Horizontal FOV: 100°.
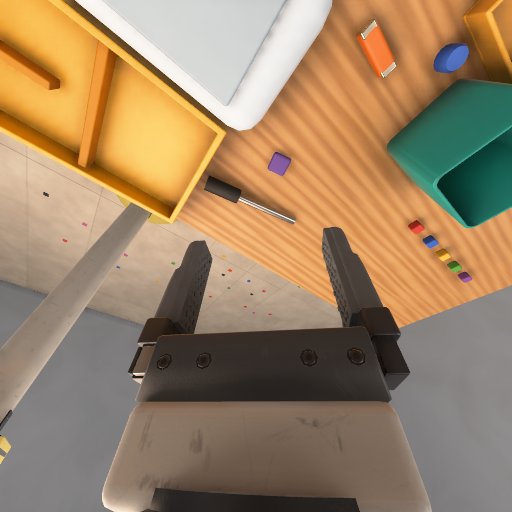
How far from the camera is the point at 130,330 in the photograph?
6.618 ft

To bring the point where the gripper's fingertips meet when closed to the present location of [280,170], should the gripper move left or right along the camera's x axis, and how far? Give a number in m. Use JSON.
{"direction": "right", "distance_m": 0.029}

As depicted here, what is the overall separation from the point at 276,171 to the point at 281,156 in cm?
2.0

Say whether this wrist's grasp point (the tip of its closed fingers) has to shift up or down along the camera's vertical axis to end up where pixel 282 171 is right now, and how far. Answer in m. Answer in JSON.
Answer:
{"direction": "up", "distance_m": 0.110}

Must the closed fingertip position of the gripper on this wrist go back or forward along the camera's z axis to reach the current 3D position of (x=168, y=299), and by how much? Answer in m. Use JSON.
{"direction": "back", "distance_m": 0.032}

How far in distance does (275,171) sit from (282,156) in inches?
0.84

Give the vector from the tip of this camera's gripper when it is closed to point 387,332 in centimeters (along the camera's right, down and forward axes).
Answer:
(3.9, 3.3, -5.9)

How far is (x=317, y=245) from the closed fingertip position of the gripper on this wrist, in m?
0.288

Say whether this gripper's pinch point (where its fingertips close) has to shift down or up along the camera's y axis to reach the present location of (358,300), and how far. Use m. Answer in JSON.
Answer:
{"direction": "down", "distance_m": 0.024}

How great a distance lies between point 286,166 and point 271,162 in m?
0.021

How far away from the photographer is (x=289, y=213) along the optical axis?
1.148 feet

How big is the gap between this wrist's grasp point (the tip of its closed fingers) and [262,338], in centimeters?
7.1

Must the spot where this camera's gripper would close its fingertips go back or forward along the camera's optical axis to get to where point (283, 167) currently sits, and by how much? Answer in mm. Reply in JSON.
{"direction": "forward", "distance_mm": 161}

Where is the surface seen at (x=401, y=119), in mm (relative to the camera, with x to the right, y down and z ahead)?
(175, -164, 256)

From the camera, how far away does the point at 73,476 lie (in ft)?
4.437

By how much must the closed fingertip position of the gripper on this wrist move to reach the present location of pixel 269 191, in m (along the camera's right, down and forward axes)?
(0.016, -0.091, 0.194)

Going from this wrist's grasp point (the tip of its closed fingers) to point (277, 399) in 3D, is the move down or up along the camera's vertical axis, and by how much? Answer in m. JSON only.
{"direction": "down", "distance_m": 0.044}

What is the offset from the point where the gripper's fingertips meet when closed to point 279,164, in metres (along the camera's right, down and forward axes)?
(0.027, -0.117, 0.158)

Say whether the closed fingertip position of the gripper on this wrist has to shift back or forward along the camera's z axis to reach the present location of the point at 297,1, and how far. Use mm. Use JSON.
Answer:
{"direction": "forward", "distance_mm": 27}

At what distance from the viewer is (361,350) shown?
6.0cm
